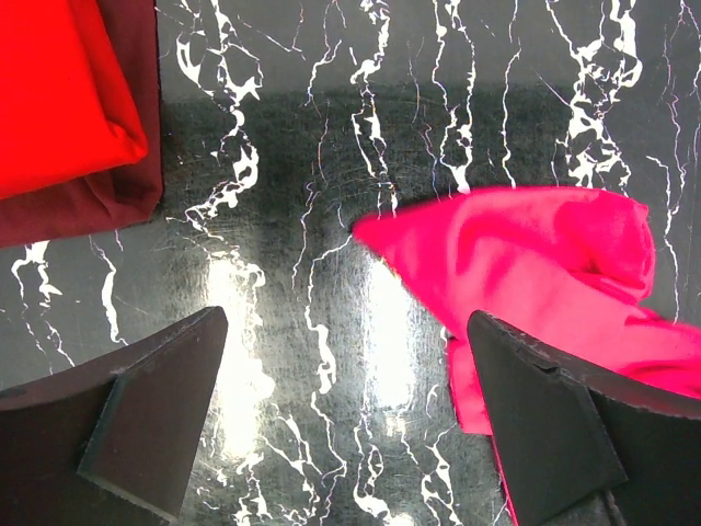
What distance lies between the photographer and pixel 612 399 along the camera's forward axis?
0.073m

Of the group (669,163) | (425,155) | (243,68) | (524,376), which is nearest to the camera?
(524,376)

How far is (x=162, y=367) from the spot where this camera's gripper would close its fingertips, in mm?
65

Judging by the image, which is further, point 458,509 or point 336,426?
point 458,509

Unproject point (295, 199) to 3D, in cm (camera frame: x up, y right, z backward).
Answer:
(4.6, -3.9, -29.3)

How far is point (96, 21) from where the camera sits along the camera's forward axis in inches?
8.60

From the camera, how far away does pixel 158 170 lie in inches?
10.71

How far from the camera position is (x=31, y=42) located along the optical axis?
0.629 ft

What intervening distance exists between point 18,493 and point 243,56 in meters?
0.274

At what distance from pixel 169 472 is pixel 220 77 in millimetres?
246

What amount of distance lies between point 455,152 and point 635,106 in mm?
146

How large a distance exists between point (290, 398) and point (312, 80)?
0.734ft

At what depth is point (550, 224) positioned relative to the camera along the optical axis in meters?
0.306

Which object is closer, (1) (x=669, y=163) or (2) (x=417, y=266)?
(2) (x=417, y=266)

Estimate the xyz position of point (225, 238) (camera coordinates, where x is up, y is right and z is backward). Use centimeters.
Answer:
(2.0, -8.6, -29.1)

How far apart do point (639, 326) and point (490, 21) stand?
0.246 m

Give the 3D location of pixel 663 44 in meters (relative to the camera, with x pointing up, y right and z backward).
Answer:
(0.165, 0.230, -0.313)

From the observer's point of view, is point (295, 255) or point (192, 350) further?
point (295, 255)

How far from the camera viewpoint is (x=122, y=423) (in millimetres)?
84

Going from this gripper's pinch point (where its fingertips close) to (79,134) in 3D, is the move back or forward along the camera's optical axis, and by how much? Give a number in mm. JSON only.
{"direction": "forward", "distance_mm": 51}

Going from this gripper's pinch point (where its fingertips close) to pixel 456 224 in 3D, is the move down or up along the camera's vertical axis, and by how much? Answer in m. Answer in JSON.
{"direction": "up", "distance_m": 0.048}

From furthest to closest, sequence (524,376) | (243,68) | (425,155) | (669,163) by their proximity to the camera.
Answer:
(669,163), (425,155), (243,68), (524,376)

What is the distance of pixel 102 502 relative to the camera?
0.078m

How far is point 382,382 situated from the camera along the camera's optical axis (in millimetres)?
323

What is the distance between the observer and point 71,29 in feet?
0.646

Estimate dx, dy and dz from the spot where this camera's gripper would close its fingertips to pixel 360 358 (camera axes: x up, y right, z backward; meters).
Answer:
(-0.049, 0.008, -0.168)

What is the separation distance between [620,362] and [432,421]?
0.151 metres
